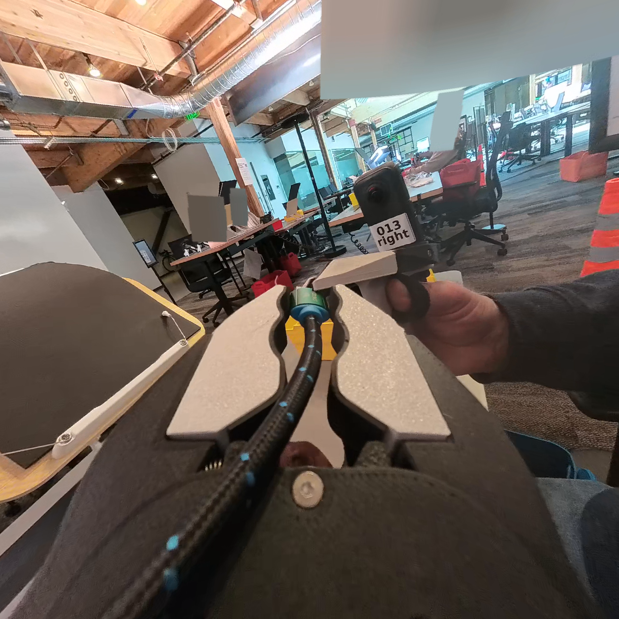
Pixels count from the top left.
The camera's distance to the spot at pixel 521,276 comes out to 1.87 m.
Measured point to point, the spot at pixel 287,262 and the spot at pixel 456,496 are 3.88 m apart.
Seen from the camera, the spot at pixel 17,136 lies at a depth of 3.45 m.
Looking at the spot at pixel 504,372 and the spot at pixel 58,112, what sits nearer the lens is the spot at pixel 504,372.
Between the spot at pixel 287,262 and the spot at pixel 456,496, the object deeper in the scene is the spot at pixel 287,262.
